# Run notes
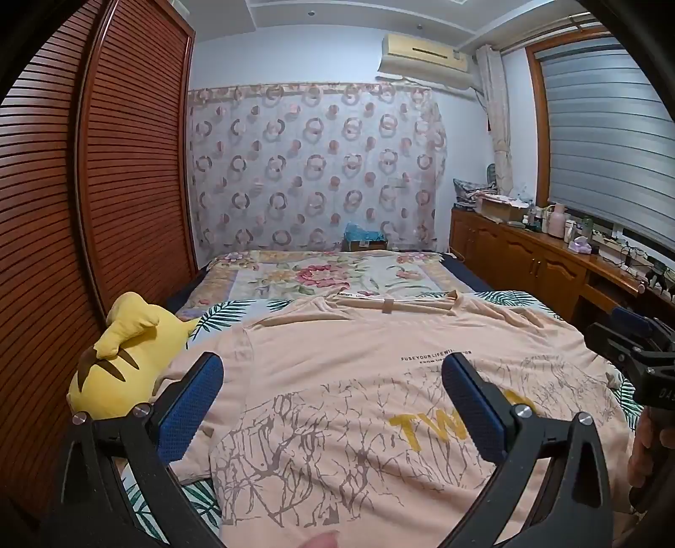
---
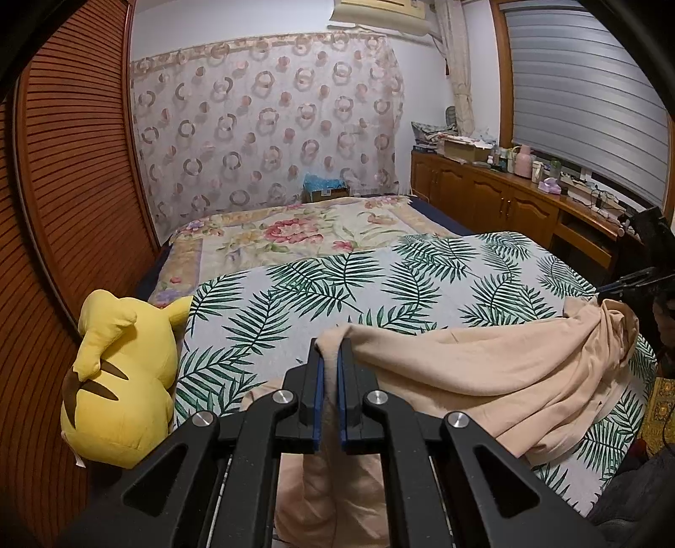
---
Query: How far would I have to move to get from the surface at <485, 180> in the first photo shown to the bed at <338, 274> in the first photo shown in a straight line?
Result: 1.95 m.
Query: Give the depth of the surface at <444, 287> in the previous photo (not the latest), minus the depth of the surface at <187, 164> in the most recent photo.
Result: -0.48 m.
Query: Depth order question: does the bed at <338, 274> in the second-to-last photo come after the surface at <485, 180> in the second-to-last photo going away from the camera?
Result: Nope.
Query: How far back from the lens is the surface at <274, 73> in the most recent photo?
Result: 1.43 m.
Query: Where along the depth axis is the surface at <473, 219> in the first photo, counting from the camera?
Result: 1.88 m.
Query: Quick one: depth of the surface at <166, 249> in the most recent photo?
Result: 1.01 m.
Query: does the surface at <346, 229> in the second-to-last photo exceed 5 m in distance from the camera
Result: Nope.
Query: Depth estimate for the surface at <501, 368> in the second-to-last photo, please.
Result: 0.25 m.
